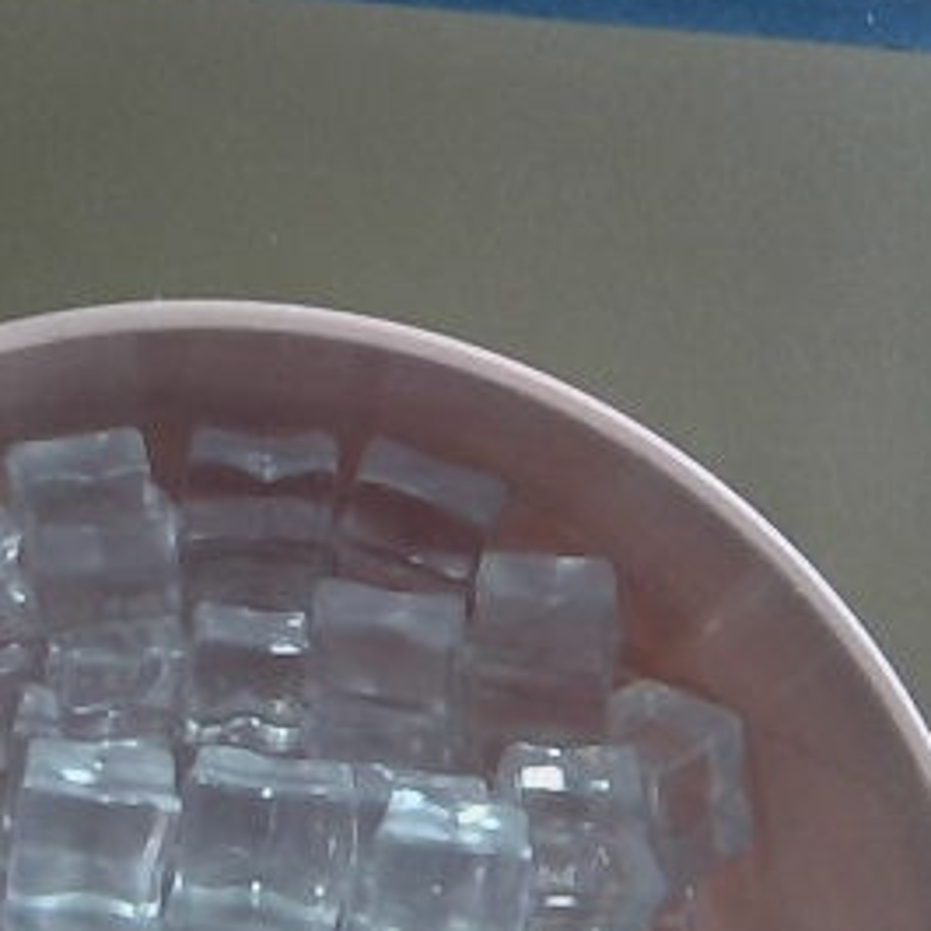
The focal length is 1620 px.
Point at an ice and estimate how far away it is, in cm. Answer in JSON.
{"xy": [446, 873], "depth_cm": 24.2}
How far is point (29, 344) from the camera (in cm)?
19.5
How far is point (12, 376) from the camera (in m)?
0.207
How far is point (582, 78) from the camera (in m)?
0.290
